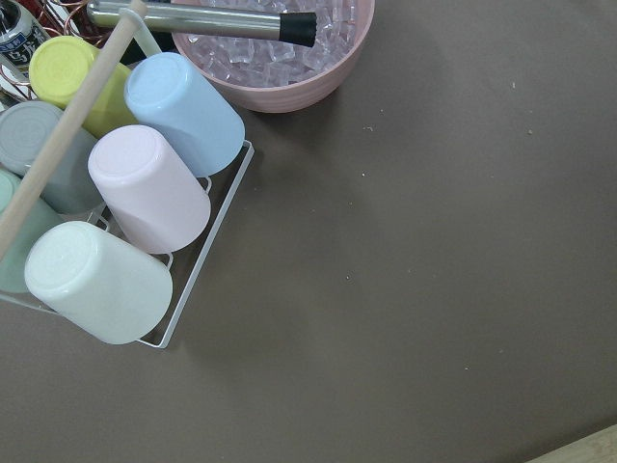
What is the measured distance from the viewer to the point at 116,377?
0.424 meters

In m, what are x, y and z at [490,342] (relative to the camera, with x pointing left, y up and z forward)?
(-0.165, -0.099, 0.408)

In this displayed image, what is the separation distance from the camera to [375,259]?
0.440m

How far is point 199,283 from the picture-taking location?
0.446 metres

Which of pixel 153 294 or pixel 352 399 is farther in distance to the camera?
pixel 352 399

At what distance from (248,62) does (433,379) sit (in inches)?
14.06

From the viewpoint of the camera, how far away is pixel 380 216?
1.488 ft

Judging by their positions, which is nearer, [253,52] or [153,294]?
[153,294]

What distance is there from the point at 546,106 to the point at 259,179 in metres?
0.315

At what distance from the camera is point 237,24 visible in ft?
1.317

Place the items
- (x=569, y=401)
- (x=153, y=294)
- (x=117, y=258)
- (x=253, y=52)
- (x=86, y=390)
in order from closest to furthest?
(x=117, y=258), (x=153, y=294), (x=569, y=401), (x=86, y=390), (x=253, y=52)

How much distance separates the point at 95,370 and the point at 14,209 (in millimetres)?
193

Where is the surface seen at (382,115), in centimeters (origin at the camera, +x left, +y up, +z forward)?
(-8.0, 13.0, 49.0)

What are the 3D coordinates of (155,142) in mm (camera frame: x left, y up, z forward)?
(108, 65, 318)

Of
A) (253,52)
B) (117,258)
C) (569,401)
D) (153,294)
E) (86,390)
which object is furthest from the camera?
(253,52)

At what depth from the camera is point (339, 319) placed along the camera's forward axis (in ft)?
1.393

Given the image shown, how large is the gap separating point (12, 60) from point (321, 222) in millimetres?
404

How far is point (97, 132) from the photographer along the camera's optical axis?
383 millimetres

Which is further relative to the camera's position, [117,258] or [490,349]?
[490,349]

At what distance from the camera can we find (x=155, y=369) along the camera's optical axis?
42.3 cm

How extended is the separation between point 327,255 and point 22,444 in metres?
0.333

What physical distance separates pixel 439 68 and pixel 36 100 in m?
0.399

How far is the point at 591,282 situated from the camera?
41.7cm
